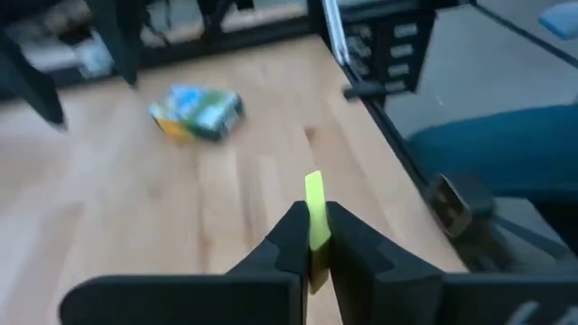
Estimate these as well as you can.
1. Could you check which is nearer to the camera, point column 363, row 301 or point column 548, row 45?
point column 363, row 301
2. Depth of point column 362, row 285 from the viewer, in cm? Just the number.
6.5
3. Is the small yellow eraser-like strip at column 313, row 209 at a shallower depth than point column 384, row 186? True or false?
true
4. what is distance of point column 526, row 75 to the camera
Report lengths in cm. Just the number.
174.9
